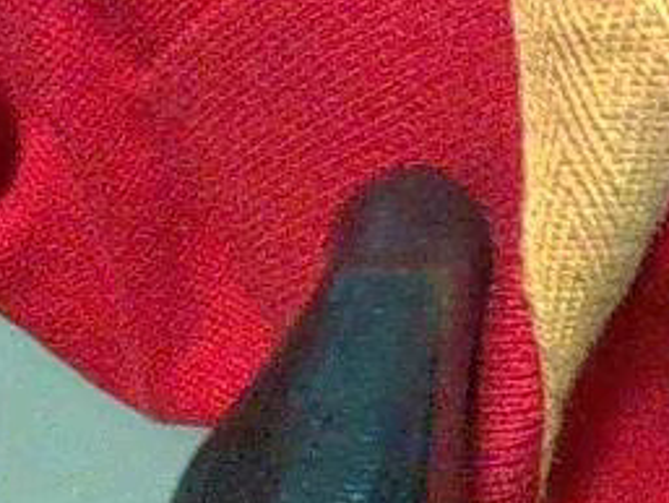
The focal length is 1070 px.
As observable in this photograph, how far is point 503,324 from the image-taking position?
96 millimetres

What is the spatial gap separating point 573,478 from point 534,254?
0.024 m

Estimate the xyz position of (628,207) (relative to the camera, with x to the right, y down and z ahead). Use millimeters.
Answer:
(26, -4, 91)

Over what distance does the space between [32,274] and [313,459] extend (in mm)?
86

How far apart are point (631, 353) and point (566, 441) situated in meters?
0.011

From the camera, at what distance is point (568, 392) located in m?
0.103

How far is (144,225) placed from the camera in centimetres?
13.0

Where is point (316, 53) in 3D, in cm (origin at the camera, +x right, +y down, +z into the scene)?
(-0.2, -2.0, 10.7)

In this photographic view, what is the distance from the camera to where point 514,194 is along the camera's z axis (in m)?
0.097

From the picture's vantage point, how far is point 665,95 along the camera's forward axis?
8.8cm

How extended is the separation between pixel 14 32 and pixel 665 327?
79 millimetres

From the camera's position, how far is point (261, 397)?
0.070 metres

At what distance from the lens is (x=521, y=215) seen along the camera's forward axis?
0.096 meters

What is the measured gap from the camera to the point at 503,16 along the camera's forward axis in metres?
0.096

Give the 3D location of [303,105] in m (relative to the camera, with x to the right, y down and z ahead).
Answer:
(-0.003, -0.015, 0.109)

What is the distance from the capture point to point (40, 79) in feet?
0.414
